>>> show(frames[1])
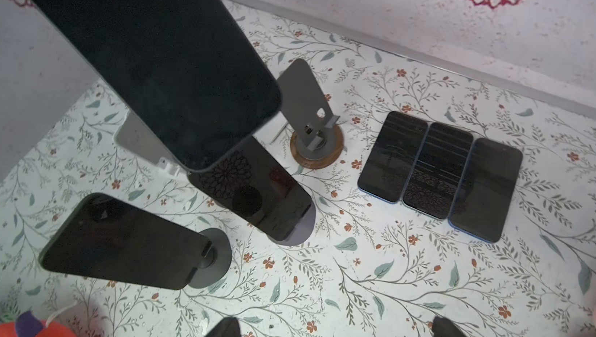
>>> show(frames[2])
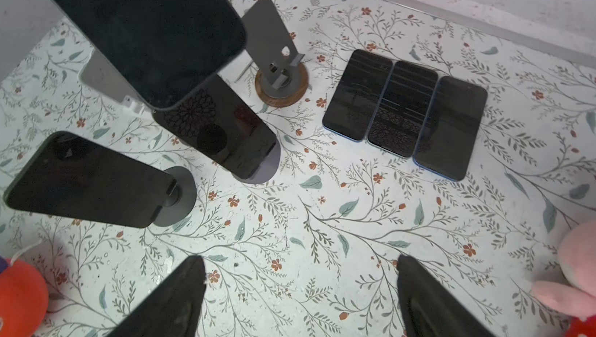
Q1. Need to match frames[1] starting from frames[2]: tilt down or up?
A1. Up.

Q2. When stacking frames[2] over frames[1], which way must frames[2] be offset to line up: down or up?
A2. Down.

